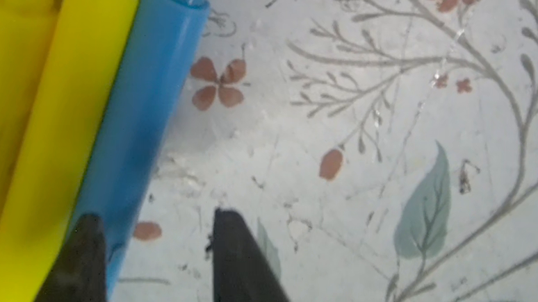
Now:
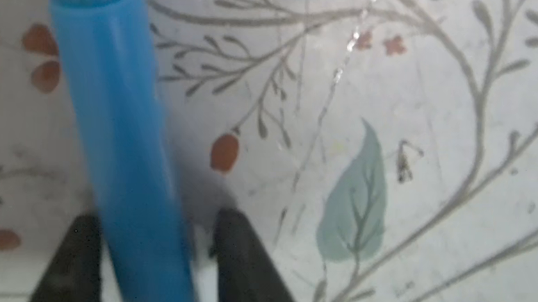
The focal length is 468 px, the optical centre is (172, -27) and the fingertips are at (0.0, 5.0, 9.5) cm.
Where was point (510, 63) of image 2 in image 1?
out of view
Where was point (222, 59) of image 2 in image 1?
[337, 90]
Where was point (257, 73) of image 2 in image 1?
[362, 102]
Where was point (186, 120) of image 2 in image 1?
[305, 136]
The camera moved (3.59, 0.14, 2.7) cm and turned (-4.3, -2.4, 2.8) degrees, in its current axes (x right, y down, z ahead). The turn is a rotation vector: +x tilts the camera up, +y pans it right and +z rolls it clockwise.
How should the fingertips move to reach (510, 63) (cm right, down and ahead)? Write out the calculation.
Same point in image 1: out of view, so can't triangulate
Depth ≈ 8.4 cm
Right of the camera = (x − centre x) × depth ÷ focal length = (510 − 172) × 8.4 ÷ 468 = 6.1 cm
Down from the camera = (y − centre y) × depth ÷ focal length = (63 − (-27)) × 8.4 ÷ 468 = 1.6 cm
Offset = (right, down, depth) − fingertips = (6.1, 1.6, 8.4) − (0.0, 5.0, 9.5) = (6.1, -3.4, -1.1) cm
Between the fingers? no
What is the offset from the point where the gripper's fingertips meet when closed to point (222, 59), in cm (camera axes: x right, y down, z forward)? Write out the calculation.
Same point in image 1: (337, 90)
Lens distortion: small
Without the rotation = (337, 90) rotated by (4.3, 2.4, -2.8) degrees = (361, 46)
Disparity in x = 361 − 222 = 139 px
Pixels from centre = 361 − 172 = 189 px
Depth = (focal length × move right − pixels from centre × move ahead) ÷ disparity = (468 × 3.59 − 189 × 2.7) ÷ 139 = (1680.12 − 510.3) ÷ 139 = 1169.82 ÷ 139 = 8.4 cm
Right of the camera = (x − centre x) × depth ÷ focal length = (222 − 172) × 8.4 ÷ 468 = 0.9 cm
Down from the camera = (y − centre y) × depth ÷ focal length = (59 − (-27)) × 8.4 ÷ 468 = 1.5 cm
Offset = (right, down, depth) − fingertips = (0.9, 1.5, 8.4) − (0.0, 5.0, 9.5) = (0.9, -3.5, -1.1) cm
Between the fingers? no
